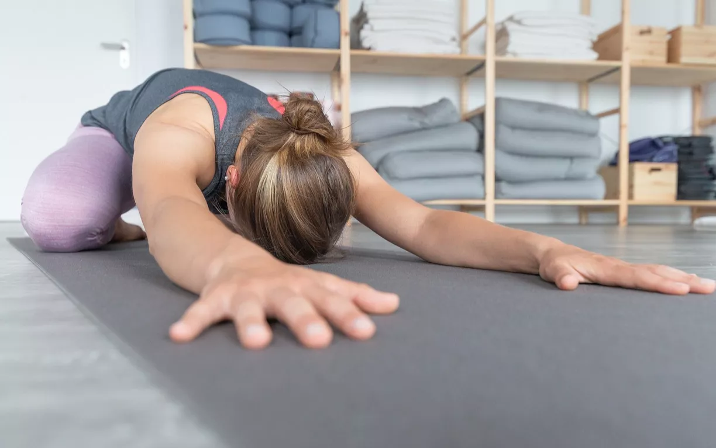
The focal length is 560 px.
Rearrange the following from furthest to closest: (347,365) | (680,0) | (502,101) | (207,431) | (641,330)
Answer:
1. (680,0)
2. (502,101)
3. (641,330)
4. (347,365)
5. (207,431)

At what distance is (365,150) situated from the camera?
2.60m

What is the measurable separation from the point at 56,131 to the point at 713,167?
3.46m

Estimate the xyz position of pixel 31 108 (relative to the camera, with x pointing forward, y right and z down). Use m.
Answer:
(2.85, -1.67, -0.59)

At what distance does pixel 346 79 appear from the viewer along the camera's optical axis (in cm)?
246

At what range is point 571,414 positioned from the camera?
1.04 feet

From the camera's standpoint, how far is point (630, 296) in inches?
26.0

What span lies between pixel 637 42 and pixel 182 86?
2.53 meters

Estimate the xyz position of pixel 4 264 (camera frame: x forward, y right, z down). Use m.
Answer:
(1.02, -0.64, 0.07)

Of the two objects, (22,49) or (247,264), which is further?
(22,49)

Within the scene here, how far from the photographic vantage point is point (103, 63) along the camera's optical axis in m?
2.88

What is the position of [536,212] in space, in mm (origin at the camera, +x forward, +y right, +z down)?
(3143, 1007, -63)

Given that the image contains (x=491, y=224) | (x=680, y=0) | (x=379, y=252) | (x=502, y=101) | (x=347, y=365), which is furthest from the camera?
(x=680, y=0)

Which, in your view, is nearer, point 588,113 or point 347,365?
point 347,365

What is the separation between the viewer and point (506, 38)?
2.71 m

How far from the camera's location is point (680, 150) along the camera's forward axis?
9.64 ft

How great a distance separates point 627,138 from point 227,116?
8.00 ft

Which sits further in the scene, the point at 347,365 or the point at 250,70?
the point at 250,70

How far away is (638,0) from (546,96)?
815 mm

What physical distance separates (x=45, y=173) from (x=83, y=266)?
15.6 inches

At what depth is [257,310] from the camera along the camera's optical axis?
0.43 metres

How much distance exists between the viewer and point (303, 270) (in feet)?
1.61

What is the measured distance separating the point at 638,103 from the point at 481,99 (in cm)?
97
